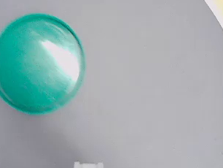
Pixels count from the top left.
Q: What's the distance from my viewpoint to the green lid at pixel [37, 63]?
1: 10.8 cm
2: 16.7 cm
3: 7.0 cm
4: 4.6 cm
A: 2
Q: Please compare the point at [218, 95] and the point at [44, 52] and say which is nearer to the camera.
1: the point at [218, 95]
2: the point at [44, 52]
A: 2
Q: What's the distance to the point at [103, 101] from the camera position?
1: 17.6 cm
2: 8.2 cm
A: 1
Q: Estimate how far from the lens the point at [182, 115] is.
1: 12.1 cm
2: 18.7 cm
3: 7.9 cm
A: 2
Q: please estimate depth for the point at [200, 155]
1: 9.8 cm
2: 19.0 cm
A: 2
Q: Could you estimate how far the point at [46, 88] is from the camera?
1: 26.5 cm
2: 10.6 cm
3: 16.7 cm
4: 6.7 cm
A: 3
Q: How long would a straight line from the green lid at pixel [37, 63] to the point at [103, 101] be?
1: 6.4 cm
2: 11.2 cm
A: 1
